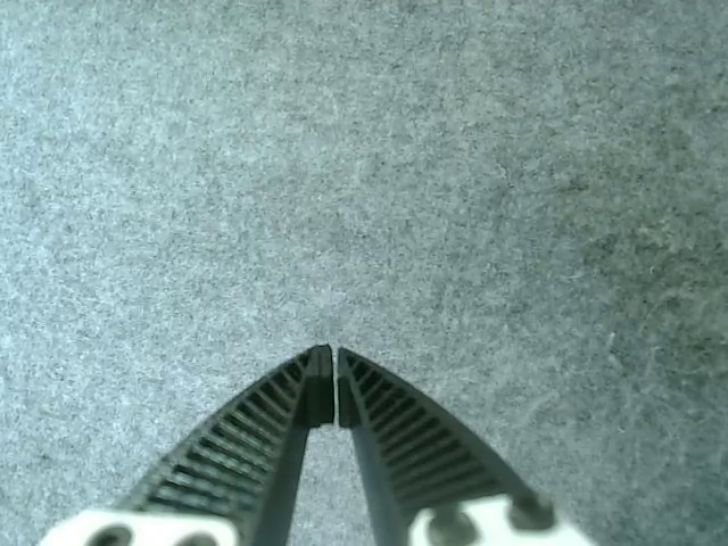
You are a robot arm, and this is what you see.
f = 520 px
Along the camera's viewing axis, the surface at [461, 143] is 23.0 cm out.
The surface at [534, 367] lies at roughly 22.5 cm from the camera.
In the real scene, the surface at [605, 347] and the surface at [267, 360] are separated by 14.8 cm, point to point.
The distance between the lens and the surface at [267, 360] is 23.9 cm.
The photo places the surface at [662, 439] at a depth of 21.8 cm.
